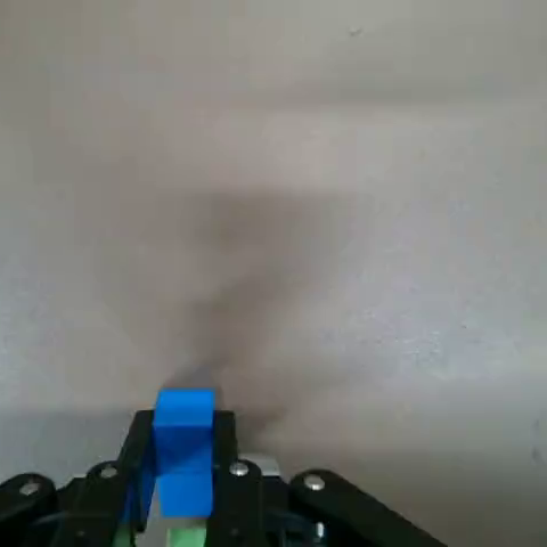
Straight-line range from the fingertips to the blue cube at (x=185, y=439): 24 mm.
